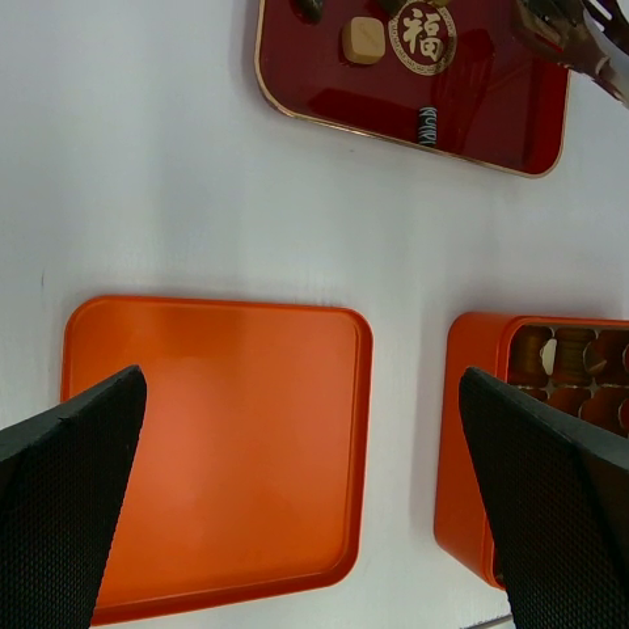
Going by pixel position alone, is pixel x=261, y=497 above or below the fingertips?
below
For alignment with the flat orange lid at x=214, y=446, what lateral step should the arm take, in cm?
5.6 left
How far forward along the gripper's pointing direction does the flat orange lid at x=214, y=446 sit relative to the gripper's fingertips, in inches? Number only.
2.3
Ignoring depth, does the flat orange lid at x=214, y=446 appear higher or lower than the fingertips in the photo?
lower
